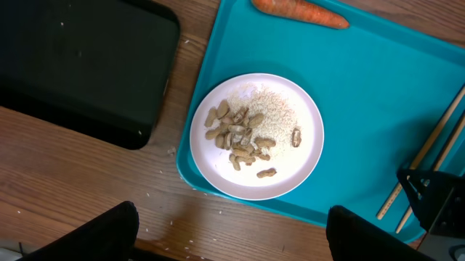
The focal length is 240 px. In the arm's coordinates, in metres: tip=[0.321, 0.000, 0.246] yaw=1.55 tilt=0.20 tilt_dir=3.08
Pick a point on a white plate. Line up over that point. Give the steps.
White plate: at (240, 184)
Spot straight below the gripper: (231, 111)
Error right in the image ≈ 0.013 m
Error up in the image ≈ -0.115 m
Image right, in the arm's axes = (cos(yaw), sin(yaw)) = (cos(1.55), sin(1.55)) = (0.021, 1.000)
Image up, in the arm's axes = (-sin(yaw), cos(yaw)) = (-1.000, 0.021)
Move = error right × image right + error up × image up = 0.013 × (0.021, 1.000) + (-0.115) × (-1.000, 0.021) = (0.115, 0.011) m
Target = tip + move = (0.321, 0.000) + (0.115, 0.011) = (0.436, 0.011) m
Distance to move = √(0.115² + 0.011²) = 0.116 m
Already lined up (within 0.02 m)? 0.116 ≥ 0.02, so no
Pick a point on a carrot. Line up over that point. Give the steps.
Carrot: at (299, 10)
Spot straight below the gripper: (231, 111)
Error right in the image ≈ 0.081 m
Error up in the image ≈ 0.127 m
Image right, in the arm's axes = (cos(yaw), sin(yaw)) = (cos(1.55), sin(1.55)) = (0.021, 1.000)
Image up, in the arm's axes = (-sin(yaw), cos(yaw)) = (-1.000, 0.021)
Move = error right × image right + error up × image up = 0.081 × (0.021, 1.000) + 0.127 × (-1.000, 0.021) = (-0.125, 0.084) m
Target = tip + move = (0.321, 0.000) + (-0.125, 0.084) = (0.196, 0.084) m
Distance to move = √((-0.125)² + 0.084²) = 0.151 m
Already lined up (within 0.02 m)? 0.151 ≥ 0.02, so no
